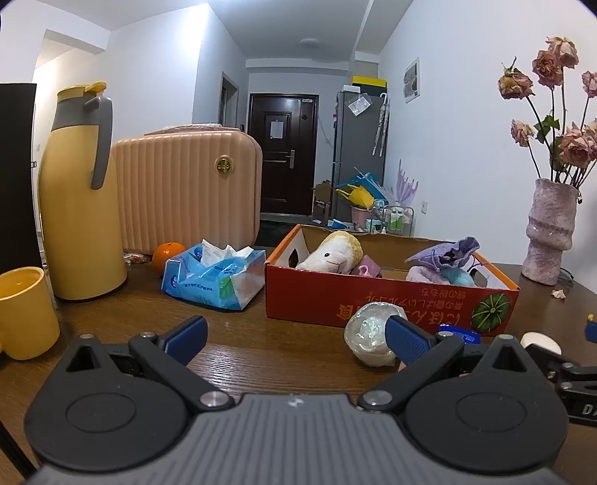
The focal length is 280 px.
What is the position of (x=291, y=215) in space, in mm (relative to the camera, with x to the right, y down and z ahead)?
(-89, -578, 4753)

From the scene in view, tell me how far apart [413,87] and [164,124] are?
233.0 centimetres

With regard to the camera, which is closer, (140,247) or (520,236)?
(140,247)

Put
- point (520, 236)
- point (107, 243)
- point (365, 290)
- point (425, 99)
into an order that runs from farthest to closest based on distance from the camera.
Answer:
point (425, 99)
point (520, 236)
point (107, 243)
point (365, 290)

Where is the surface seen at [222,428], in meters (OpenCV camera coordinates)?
(-0.016, 0.037, 0.048)

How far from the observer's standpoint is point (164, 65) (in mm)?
2169

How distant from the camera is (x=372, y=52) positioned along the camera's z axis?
9.498 ft

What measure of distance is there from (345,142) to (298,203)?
2.009 m

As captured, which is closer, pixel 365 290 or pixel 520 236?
pixel 365 290

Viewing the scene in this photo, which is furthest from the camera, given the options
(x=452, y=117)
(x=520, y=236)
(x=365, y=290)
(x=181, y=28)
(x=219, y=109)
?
(x=219, y=109)

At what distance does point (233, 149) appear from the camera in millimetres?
426

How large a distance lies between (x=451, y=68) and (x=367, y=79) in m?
1.731

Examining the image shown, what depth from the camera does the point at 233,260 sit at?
0.365 metres

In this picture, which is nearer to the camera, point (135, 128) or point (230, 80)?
point (135, 128)

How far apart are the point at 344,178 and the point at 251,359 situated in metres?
2.859

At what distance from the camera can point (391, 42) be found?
230.8 cm

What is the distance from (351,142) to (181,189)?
2697mm

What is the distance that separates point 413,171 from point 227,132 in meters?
1.915

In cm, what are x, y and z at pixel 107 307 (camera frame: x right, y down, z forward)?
(-26.1, 8.0, 31.4)

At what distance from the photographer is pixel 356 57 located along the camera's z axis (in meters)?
3.039

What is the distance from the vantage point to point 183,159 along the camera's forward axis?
0.430 m

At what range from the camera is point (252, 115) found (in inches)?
169.57

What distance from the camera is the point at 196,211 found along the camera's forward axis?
17.98 inches
